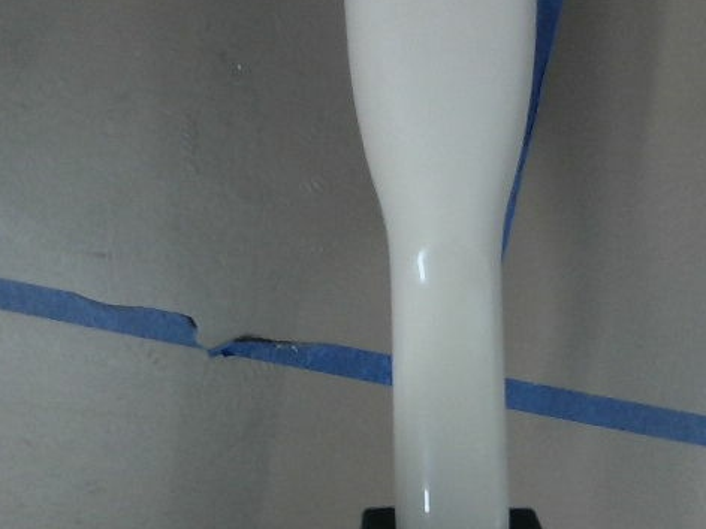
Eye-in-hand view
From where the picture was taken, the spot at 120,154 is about 21 cm away.
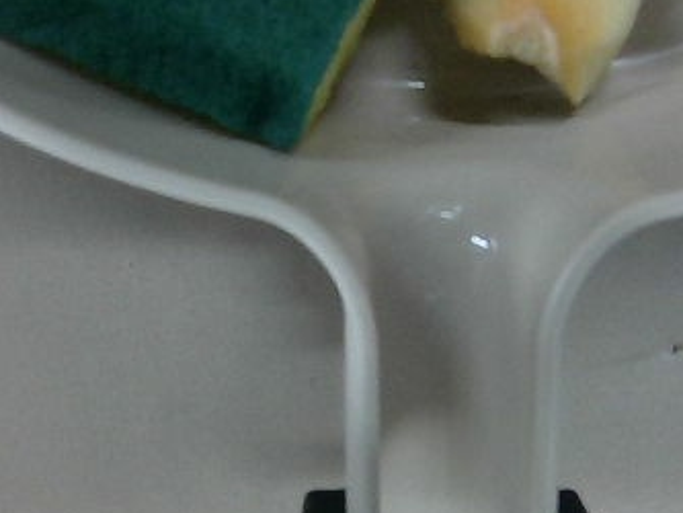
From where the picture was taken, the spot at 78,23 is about 14 cm away.
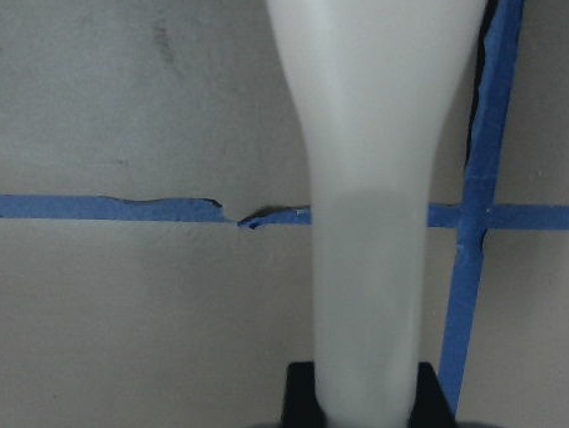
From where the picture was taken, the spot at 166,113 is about 18 cm away.
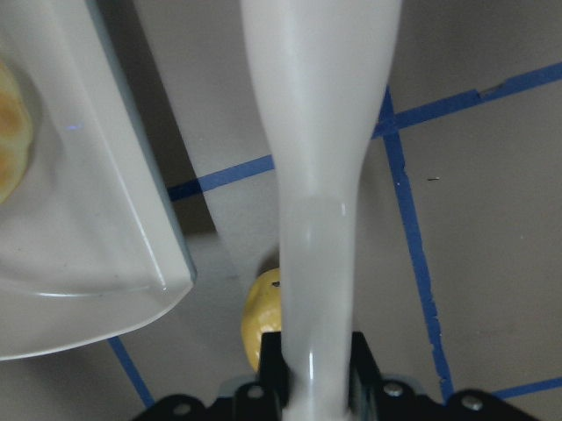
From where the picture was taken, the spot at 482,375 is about 32 cm away.
